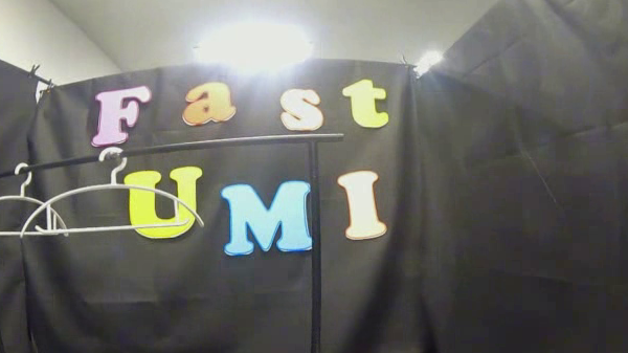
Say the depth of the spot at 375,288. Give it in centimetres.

The camera is 120.6 cm from the spot at 375,288.

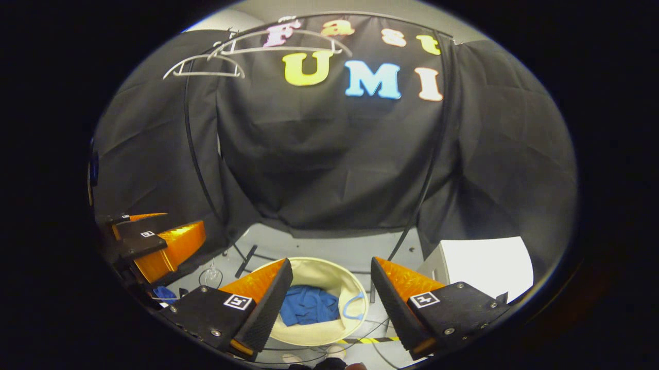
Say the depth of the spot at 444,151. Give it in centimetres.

The camera is 90.6 cm from the spot at 444,151.

